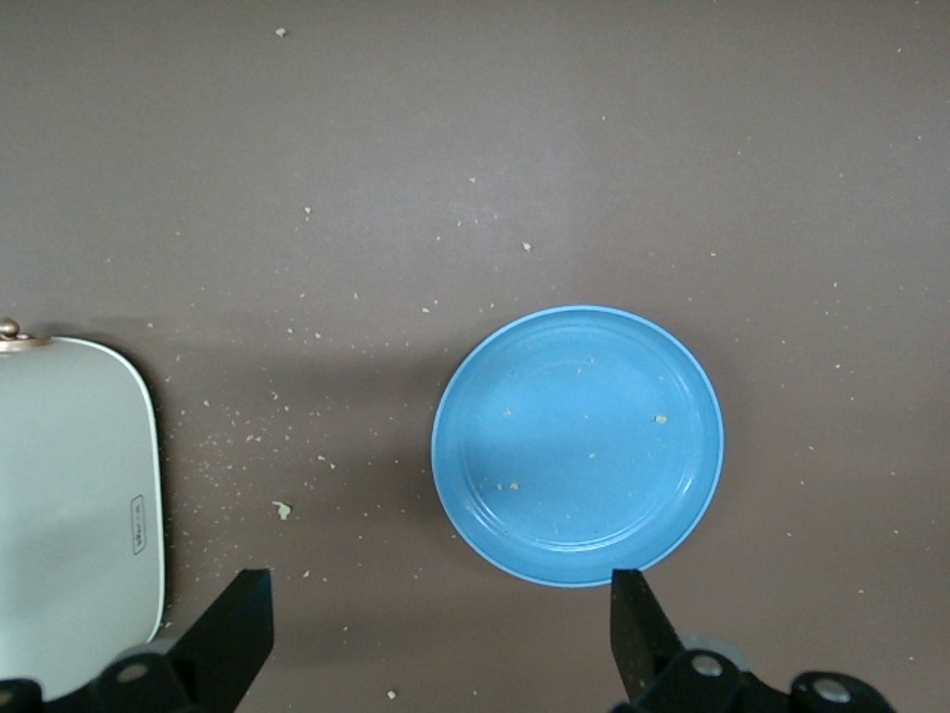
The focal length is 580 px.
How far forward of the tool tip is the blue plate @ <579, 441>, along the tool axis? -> 24.4 centimetres.
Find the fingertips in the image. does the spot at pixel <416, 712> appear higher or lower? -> Lower.
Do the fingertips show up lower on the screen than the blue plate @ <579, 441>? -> Yes.
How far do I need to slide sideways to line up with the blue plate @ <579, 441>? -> 8.1 centimetres to the right.
